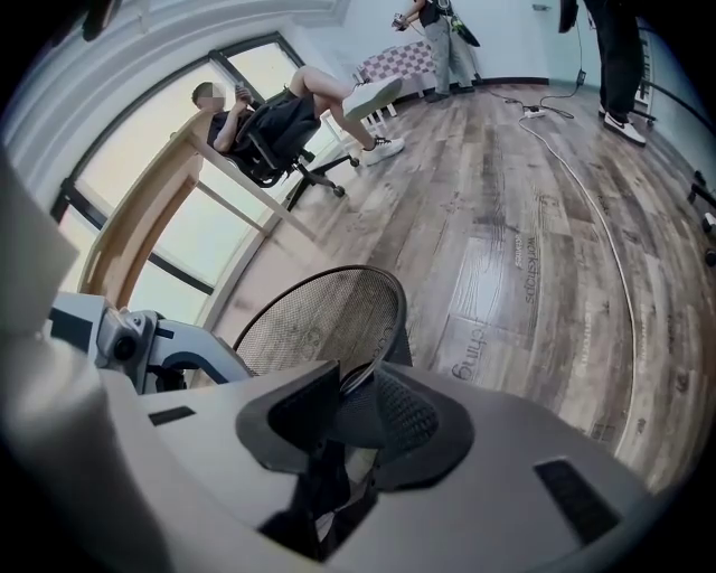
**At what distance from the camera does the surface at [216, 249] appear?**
1.200 meters

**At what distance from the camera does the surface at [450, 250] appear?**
0.449 meters

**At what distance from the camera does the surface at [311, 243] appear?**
0.840 meters

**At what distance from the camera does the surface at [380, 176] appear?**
0.859 meters

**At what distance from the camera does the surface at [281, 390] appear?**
0.065 meters

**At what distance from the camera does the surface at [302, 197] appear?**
1.325 meters

